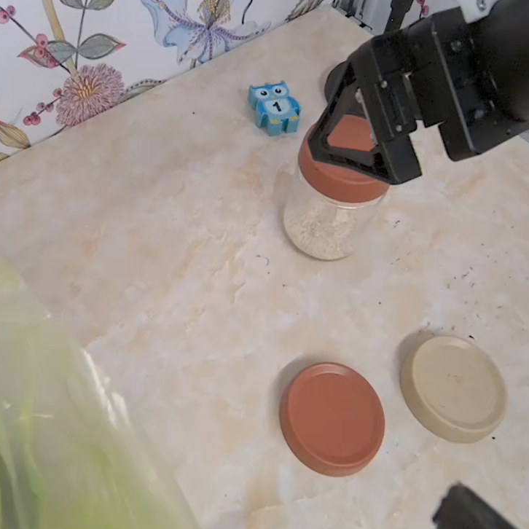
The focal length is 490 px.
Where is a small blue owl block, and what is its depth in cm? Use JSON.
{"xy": [276, 106], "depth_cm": 59.9}
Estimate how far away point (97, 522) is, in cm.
15.0
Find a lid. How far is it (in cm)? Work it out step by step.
Pixel: (330, 406)
Edge pixels: (296, 455), (368, 383)
Apparent size = sqrt((368 - 296)^2 + (455 - 383)^2) = 102 px
True size: about 8.3 cm
Depth = focal length * true size / apparent size = 490 * 8.3 / 102 = 39.9 cm
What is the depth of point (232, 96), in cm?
63.3
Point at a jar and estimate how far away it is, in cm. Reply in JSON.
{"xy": [334, 197], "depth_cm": 42.1}
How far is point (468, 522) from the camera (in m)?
0.087
